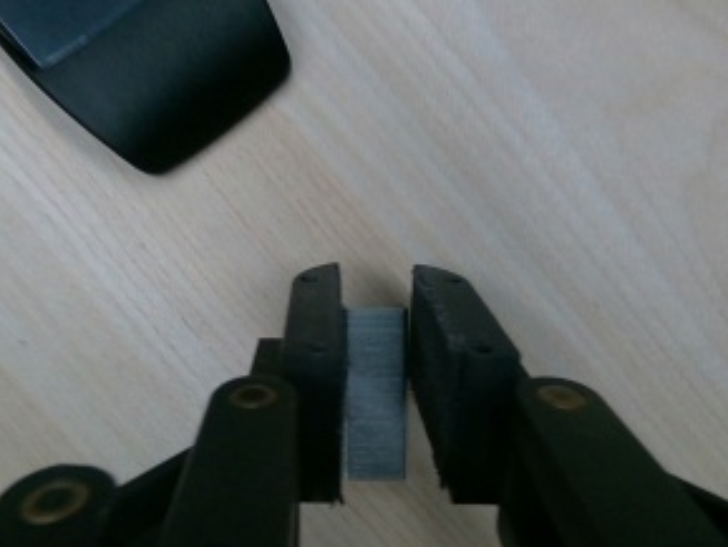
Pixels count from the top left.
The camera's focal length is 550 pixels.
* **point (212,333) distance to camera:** 116 millimetres
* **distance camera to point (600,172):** 119 millimetres
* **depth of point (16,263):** 114 millimetres
